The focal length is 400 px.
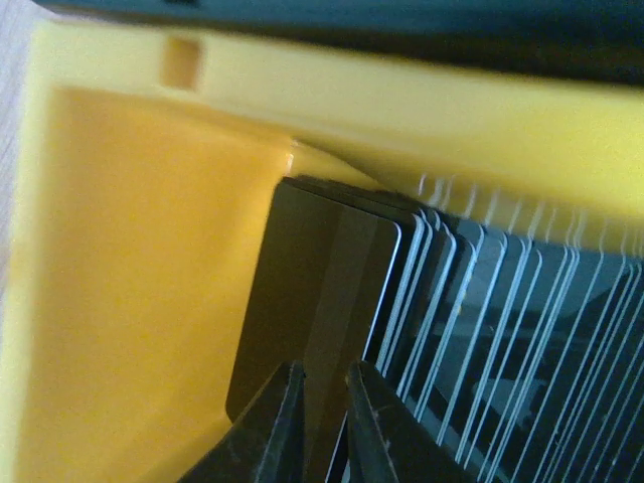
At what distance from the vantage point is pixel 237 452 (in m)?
0.056

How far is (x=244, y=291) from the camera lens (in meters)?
0.160

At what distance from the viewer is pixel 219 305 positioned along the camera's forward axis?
0.160 metres

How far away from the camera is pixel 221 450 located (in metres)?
0.057

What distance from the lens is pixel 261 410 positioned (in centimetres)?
6.8

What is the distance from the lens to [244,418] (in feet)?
0.216

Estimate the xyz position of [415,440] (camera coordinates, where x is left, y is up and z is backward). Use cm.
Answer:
(-1.4, -3.0, -5.8)

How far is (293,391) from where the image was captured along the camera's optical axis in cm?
7.9

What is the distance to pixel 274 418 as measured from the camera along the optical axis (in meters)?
0.066

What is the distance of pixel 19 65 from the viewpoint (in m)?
0.189
